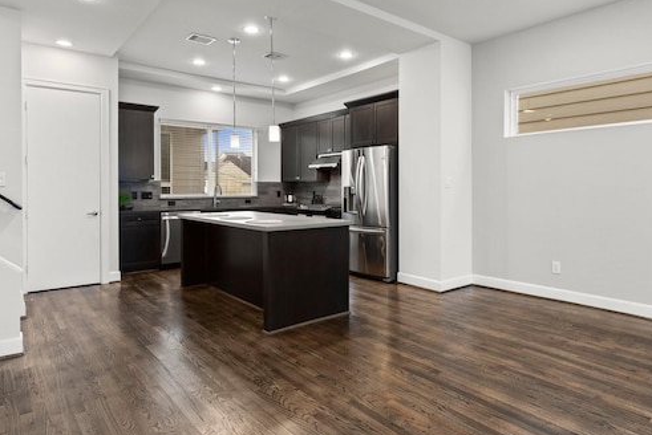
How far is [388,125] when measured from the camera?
5569 millimetres

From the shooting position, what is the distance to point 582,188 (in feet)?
13.7

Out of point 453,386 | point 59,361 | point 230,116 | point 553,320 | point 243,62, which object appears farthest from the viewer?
point 230,116

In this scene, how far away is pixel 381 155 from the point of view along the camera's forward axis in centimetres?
538

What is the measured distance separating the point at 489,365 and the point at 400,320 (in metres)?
1.09

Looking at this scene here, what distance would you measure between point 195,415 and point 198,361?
75cm

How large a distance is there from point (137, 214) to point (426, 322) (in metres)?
4.31

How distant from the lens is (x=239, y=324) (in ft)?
12.6

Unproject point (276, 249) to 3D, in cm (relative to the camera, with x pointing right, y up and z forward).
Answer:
(-41, -27, 360)

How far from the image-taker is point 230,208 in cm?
743

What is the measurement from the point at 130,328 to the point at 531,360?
3.16 metres

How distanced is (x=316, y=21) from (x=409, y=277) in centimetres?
306

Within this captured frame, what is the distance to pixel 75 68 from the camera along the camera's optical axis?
5098mm

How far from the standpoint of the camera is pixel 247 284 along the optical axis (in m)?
4.49

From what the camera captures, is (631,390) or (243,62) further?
(243,62)

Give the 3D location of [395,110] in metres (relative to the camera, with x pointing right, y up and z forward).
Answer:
(0.90, 1.39, 5.50)

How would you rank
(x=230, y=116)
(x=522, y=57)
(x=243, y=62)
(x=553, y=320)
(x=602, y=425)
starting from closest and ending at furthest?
1. (x=602, y=425)
2. (x=553, y=320)
3. (x=522, y=57)
4. (x=243, y=62)
5. (x=230, y=116)

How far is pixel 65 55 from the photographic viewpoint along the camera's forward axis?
198 inches

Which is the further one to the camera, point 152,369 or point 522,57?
point 522,57

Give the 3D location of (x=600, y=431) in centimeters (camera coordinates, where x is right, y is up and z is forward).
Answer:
(132, -103, 206)

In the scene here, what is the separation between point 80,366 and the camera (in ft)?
9.63

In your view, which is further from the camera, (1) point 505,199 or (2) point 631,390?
(1) point 505,199

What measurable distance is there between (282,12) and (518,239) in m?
3.43
